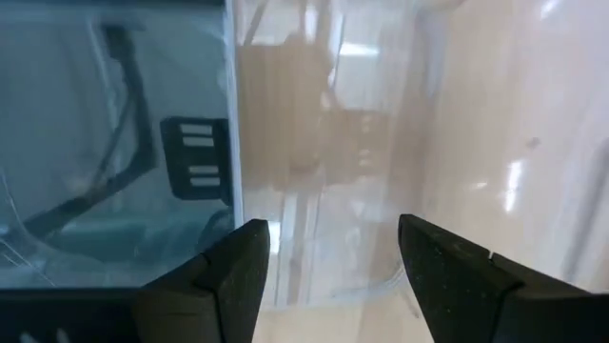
Need depth of the dark case at pixel (105, 143) from the camera. (Unit: millimetres) No need to be exact. Tell me briefly. Answer: I'd say 129mm.
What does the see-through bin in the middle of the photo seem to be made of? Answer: It seems to be made of clear plastic.
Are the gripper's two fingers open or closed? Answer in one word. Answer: Open
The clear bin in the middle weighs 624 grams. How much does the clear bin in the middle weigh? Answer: The clear bin in the middle weighs 624 grams.
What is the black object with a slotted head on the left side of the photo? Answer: It looks like a slotted spatula.
